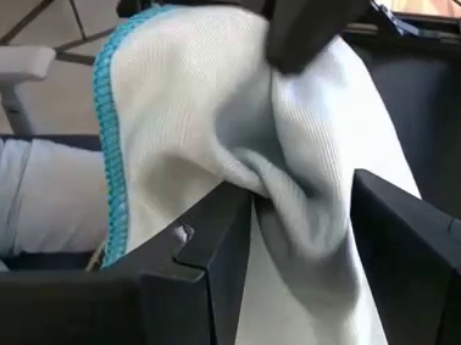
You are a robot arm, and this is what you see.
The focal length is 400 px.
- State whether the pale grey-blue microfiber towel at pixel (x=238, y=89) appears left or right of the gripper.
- Left
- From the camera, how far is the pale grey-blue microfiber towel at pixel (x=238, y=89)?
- 9.7cm
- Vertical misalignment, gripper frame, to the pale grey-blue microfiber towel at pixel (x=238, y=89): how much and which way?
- Up: 2.9cm
